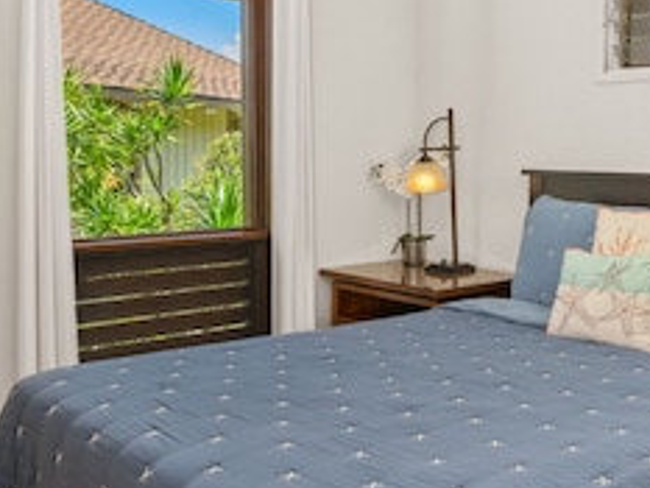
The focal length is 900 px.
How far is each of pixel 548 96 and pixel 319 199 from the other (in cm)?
109

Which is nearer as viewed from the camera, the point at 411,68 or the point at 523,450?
the point at 523,450

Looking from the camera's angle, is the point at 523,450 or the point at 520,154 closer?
the point at 523,450

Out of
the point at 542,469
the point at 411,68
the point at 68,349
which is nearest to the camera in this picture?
the point at 542,469

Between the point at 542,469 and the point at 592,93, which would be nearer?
the point at 542,469

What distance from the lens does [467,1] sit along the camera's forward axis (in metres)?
3.99

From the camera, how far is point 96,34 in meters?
3.57

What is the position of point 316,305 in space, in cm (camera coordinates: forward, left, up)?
(395, 1, -26)

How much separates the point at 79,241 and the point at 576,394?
209 cm

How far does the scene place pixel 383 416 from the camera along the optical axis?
201cm

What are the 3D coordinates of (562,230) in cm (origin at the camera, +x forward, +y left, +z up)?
(308, -84, 5)

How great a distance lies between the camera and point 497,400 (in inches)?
82.3

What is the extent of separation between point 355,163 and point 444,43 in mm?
701

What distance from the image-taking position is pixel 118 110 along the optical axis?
12.0 feet

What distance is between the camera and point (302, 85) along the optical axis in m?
3.75

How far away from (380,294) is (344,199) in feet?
1.93

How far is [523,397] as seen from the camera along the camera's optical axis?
2098 millimetres

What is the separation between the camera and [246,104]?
3.91 metres

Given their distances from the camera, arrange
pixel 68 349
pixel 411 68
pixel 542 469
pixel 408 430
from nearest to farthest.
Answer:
pixel 542 469, pixel 408 430, pixel 68 349, pixel 411 68

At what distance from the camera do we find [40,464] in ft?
7.37

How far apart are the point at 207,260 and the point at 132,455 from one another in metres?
1.95

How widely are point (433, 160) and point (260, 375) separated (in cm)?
202

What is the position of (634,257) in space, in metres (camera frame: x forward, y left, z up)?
(2.61, -0.94, -0.04)
